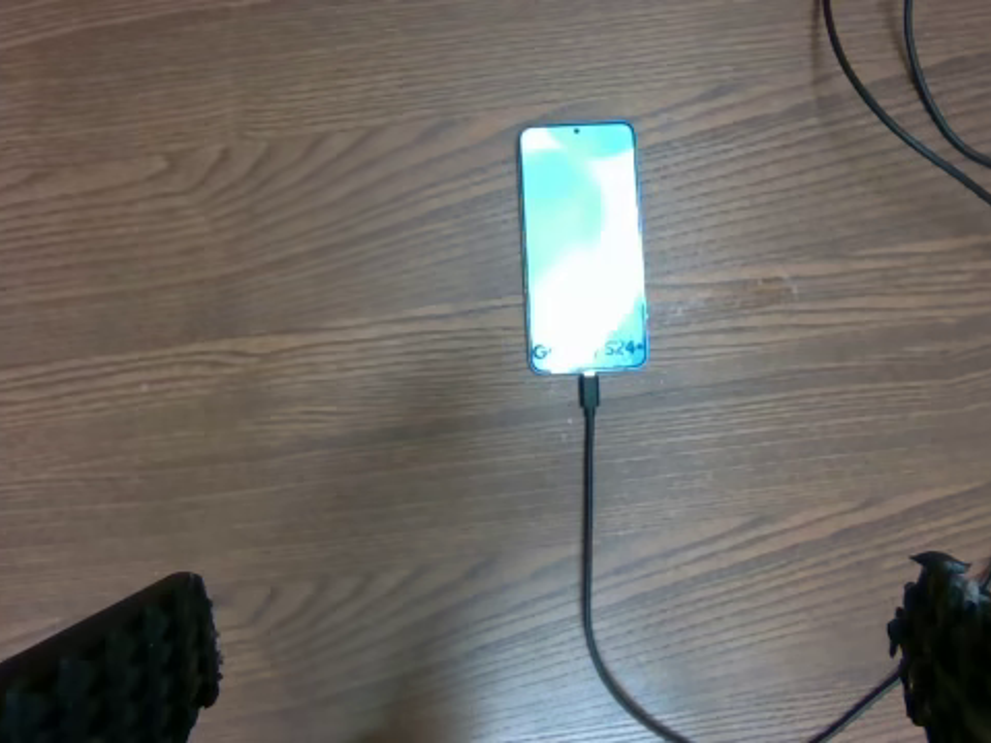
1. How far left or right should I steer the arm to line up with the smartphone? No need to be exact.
right: 1 inch
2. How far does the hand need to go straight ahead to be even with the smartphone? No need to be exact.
14 inches
